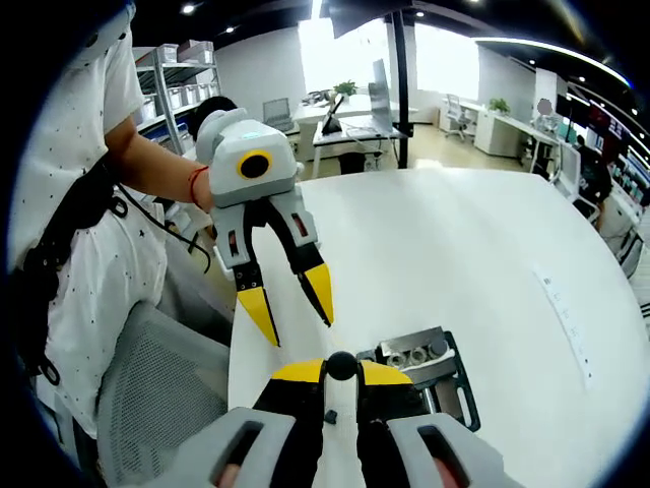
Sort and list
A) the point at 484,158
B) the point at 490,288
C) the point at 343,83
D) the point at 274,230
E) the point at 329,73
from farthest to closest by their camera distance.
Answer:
the point at 329,73 > the point at 484,158 > the point at 343,83 > the point at 490,288 > the point at 274,230

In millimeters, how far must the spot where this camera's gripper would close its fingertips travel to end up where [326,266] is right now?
75

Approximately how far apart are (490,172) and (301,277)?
803 mm

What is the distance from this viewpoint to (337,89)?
7.899 ft

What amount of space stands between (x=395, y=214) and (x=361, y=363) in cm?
39.8

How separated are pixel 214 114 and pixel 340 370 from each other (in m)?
0.229

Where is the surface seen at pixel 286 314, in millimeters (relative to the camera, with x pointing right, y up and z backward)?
(-72, -88, -312)

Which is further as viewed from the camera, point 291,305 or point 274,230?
point 291,305

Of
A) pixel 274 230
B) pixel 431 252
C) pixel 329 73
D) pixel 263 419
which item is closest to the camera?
pixel 263 419

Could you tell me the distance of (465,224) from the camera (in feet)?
1.355

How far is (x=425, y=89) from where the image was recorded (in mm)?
3210

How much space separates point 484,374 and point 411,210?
0.367 metres

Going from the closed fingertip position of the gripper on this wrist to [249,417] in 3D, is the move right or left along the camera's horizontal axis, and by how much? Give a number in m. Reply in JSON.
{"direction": "left", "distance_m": 0.029}

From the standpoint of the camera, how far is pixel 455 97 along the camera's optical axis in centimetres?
284.7

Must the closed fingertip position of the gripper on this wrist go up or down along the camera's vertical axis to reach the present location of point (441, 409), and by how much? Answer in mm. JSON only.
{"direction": "down", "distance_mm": 107}

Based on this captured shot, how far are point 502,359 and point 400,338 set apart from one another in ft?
0.562

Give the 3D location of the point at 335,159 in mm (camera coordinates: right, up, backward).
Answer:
(11, 1275, -2623)

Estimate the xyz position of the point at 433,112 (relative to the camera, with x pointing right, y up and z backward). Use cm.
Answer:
(214.7, 314.6, -357.1)

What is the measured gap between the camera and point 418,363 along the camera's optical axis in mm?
198

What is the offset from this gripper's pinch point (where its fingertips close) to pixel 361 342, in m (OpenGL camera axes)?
(0.031, -0.053, -0.145)

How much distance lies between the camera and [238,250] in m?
0.165

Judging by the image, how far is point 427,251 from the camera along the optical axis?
0.370m

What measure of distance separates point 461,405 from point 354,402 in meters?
0.138

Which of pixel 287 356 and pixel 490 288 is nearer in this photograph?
pixel 287 356

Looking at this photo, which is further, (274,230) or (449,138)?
(449,138)

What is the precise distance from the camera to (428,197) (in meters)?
0.494

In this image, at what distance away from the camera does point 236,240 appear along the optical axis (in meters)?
0.168
